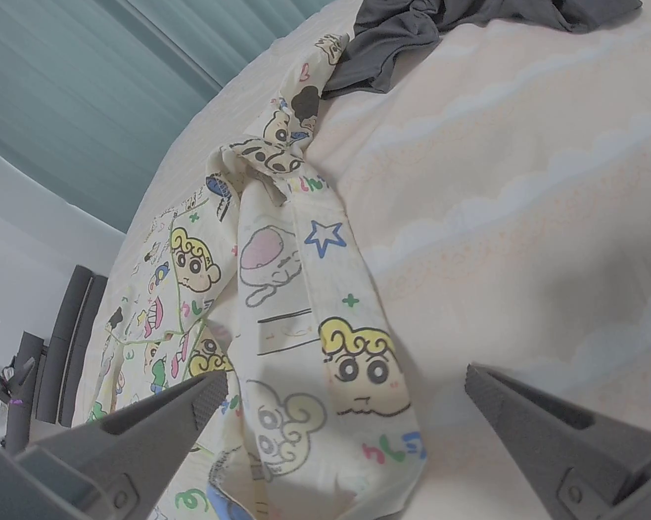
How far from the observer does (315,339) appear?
11.5 centimetres

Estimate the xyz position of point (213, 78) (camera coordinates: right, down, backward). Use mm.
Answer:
(-621, -972, -1138)

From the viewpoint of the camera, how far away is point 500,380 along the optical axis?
0.070m

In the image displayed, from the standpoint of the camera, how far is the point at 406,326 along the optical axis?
0.109 metres

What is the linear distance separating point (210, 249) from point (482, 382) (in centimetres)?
17.0

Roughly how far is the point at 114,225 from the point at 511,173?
9.001ft

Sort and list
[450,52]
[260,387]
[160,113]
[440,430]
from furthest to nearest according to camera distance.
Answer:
[160,113] > [450,52] > [260,387] > [440,430]

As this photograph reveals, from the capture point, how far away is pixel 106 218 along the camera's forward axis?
72.70 inches

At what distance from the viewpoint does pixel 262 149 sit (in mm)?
145

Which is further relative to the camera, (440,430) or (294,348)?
(294,348)

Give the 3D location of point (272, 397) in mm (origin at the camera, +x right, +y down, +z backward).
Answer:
(-23, 60, -104)

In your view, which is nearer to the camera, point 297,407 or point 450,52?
point 297,407

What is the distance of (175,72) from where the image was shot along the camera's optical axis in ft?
3.488

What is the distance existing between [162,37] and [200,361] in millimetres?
1585

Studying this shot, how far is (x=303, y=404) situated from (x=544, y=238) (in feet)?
0.405

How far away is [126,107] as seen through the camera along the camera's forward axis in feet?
3.813

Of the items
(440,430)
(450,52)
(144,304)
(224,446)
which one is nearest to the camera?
(440,430)

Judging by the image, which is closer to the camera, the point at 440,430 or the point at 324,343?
the point at 440,430

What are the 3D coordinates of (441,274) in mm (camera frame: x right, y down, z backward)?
(52, 7, -108)

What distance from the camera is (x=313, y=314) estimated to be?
122 mm

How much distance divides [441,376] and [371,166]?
0.130 metres

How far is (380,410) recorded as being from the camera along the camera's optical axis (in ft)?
0.302

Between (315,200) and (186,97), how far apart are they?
157.3 centimetres
